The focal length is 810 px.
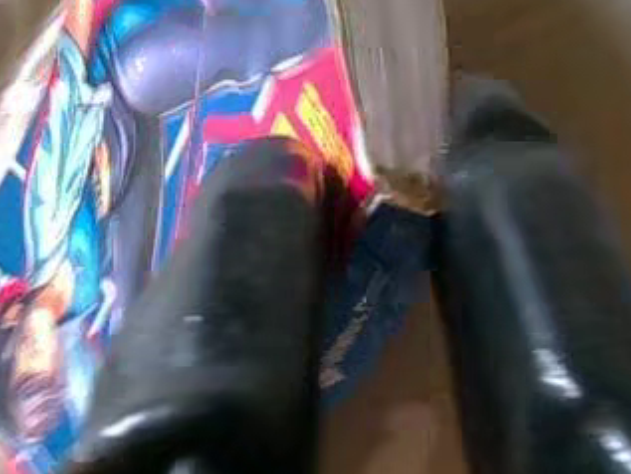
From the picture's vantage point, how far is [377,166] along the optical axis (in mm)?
75

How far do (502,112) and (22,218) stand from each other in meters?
0.211

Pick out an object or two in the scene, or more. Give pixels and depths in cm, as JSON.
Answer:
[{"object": "comic book", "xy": [188, 32], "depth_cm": 17.4}]

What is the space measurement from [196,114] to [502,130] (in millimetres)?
97

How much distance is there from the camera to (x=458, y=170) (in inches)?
2.86

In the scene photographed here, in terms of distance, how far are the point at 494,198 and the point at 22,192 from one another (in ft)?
0.741

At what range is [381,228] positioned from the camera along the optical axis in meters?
0.076

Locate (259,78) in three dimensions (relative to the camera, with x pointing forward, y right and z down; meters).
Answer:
(0.142, -0.010, -0.028)

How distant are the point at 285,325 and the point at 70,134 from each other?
19.7cm

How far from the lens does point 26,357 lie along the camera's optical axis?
23.7 centimetres

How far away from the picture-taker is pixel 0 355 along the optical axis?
0.247m

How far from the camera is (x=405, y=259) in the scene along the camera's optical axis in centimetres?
7.9

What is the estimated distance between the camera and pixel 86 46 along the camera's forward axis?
0.779 feet

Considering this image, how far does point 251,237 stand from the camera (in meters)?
0.065

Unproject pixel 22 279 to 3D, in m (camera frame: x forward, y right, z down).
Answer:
(0.248, -0.090, 0.013)
